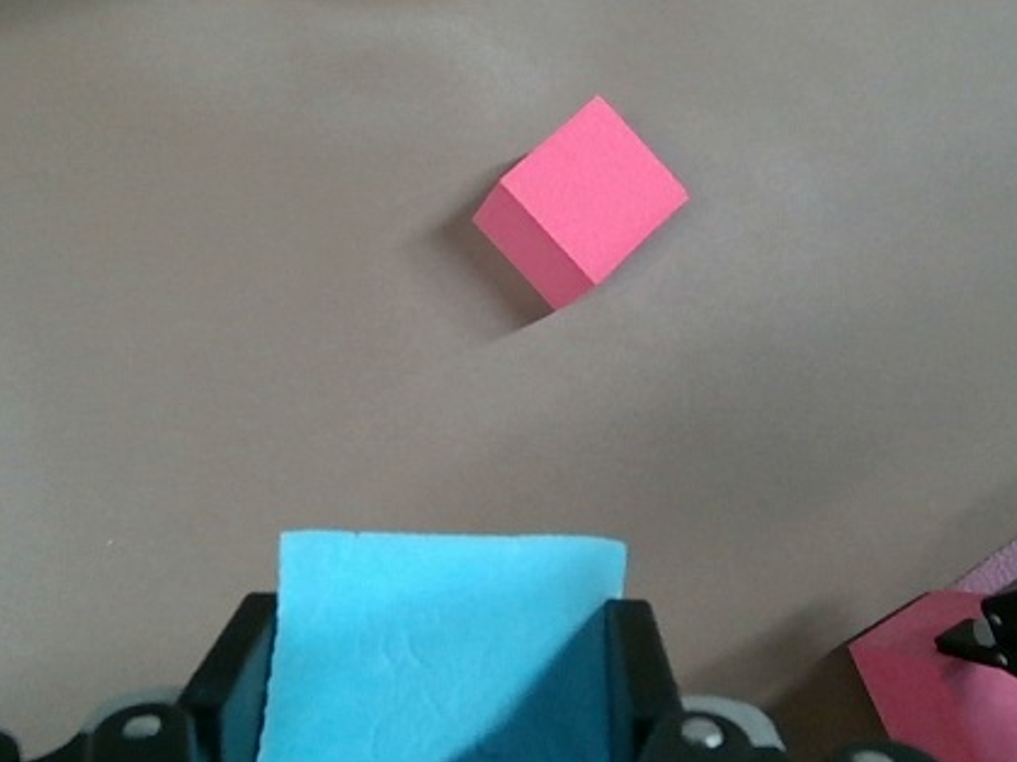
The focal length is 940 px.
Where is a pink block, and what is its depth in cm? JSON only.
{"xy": [591, 192], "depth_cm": 39.4}
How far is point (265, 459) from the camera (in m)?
0.404
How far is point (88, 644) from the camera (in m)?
0.377
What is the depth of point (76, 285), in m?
0.397
